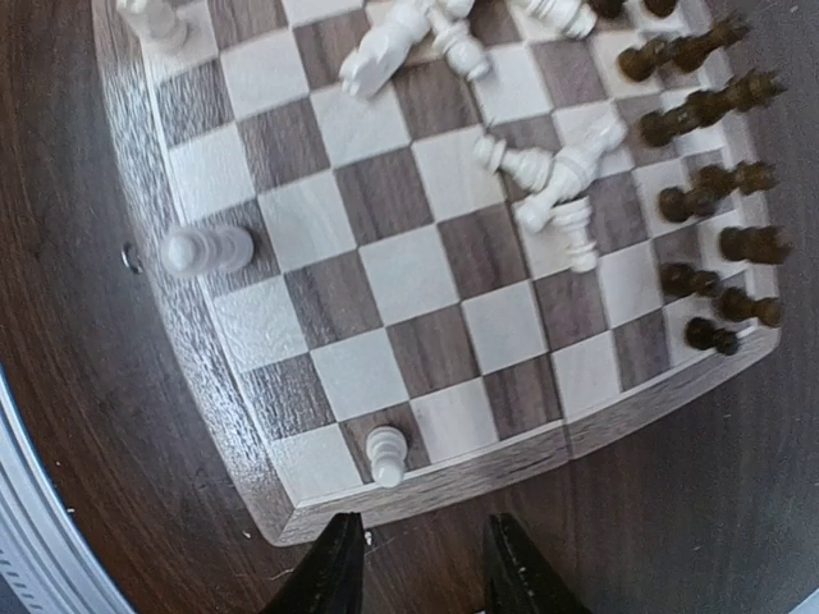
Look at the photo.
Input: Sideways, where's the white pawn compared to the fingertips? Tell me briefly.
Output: From here, 1.2 cm to the left.
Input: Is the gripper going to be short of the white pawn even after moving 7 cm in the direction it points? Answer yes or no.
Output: no
